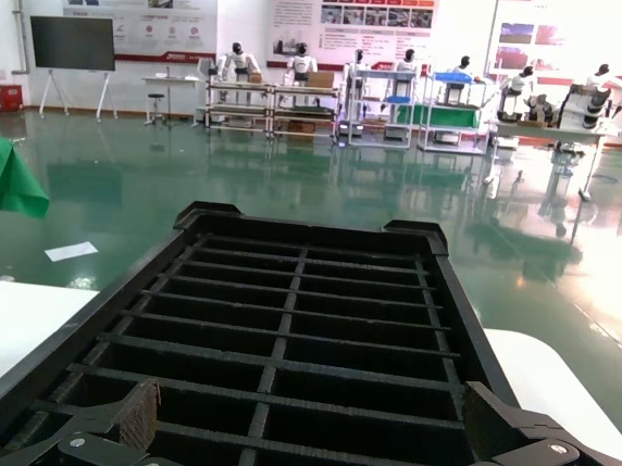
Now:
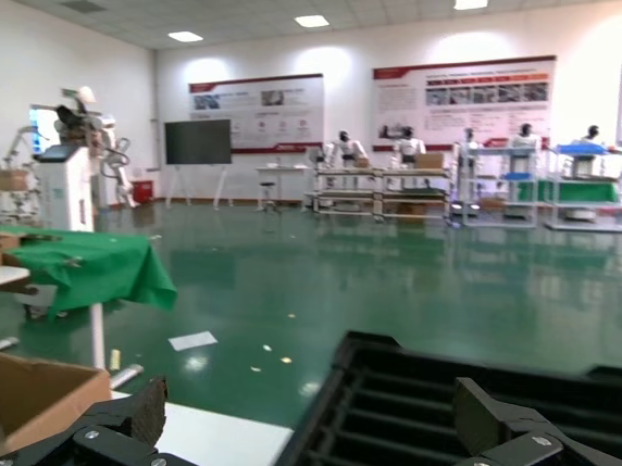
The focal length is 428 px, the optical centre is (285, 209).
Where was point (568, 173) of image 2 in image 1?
[441, 99]
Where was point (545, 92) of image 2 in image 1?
[429, 20]
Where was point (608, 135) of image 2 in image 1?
[477, 66]
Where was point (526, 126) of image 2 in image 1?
[410, 52]
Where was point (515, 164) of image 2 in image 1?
[398, 88]
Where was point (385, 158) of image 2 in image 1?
[279, 74]
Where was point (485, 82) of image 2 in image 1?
[378, 3]
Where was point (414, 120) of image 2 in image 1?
[309, 37]
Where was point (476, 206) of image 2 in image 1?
[361, 127]
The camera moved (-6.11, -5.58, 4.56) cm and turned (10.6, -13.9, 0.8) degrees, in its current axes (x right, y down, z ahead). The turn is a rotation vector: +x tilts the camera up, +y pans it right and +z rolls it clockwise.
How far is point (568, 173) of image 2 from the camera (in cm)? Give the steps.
Same point in image 1: (441, 99)
Lens distortion: small
Corrected for the turn = (441, 99) rotated by (-10.6, 13.9, -0.8) degrees = (564, 169)
Disparity in x = 564 − 568 = -4 px, too small to triangulate
Estimated depth ≈ 567.9 cm
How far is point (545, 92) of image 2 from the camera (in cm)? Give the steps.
Same point in image 1: (429, 20)
Lens distortion: small
Corrected for the turn = (429, 20) rotated by (-10.6, 13.9, -0.8) degrees = (541, 90)
Disparity in x = 541 − 545 = -4 px, too small to triangulate
Estimated depth ≈ 598.4 cm
